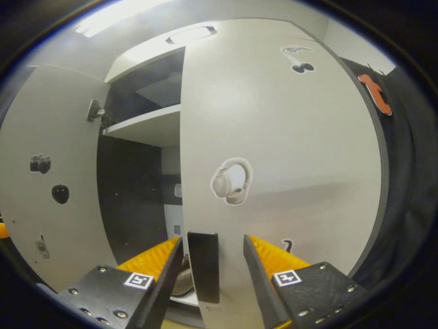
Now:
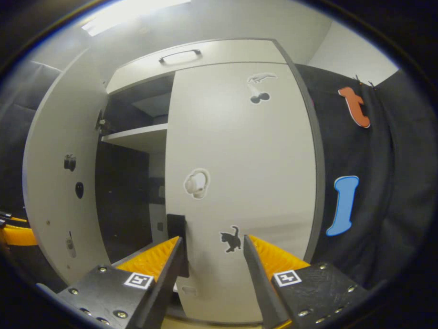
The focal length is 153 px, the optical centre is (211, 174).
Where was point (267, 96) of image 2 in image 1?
[310, 67]
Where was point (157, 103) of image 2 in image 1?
[166, 90]
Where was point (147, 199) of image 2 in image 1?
[161, 199]
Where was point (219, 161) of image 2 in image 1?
[263, 148]
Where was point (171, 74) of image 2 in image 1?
[181, 51]
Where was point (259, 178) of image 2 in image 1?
[318, 171]
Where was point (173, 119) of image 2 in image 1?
[187, 98]
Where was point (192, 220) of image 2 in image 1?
[225, 233]
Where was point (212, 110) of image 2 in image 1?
[243, 80]
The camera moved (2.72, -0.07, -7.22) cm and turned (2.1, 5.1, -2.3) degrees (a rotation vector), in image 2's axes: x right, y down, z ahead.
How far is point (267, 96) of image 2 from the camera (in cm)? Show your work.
In image 1: (310, 67)
Lens distortion: too large to triangulate
Estimated depth ≈ 20.7 cm
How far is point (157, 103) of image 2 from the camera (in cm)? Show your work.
In image 1: (166, 90)
Lens distortion: too large to triangulate
Estimated depth ≈ 42.2 cm
